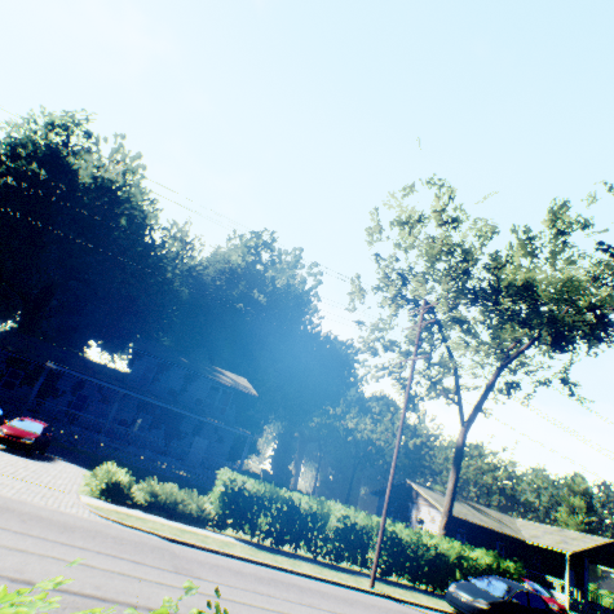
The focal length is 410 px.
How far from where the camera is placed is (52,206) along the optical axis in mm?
42075

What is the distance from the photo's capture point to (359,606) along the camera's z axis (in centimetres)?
1210

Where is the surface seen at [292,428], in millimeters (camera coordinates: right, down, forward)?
(-2782, 22896, 78219)

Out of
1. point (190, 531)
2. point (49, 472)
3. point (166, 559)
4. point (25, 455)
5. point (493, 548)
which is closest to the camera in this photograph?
point (166, 559)

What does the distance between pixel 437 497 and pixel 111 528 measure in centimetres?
3815

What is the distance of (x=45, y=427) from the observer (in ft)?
73.2

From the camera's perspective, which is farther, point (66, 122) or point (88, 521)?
point (66, 122)

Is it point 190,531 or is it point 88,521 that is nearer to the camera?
point 88,521

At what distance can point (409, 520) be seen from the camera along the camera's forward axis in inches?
1670

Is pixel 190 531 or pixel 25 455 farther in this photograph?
pixel 25 455

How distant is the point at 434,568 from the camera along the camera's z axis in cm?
1988

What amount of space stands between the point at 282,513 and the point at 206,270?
55.0 metres

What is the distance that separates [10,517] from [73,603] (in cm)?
449

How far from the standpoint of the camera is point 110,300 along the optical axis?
4694 centimetres

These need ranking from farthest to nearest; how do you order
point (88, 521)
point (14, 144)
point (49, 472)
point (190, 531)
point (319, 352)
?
point (319, 352) > point (14, 144) > point (49, 472) > point (190, 531) > point (88, 521)

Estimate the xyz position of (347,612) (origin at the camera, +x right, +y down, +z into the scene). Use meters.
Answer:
(1.04, 8.01, 11.01)

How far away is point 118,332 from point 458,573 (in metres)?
44.0

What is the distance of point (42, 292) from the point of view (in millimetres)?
46989

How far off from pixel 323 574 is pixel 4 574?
36.4ft

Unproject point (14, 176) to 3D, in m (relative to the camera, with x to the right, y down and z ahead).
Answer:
(-30.12, -13.43, 41.59)

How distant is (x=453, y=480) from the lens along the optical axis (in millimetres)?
23864

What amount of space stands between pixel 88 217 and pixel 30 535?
45852 mm

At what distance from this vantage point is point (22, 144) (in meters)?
44.2
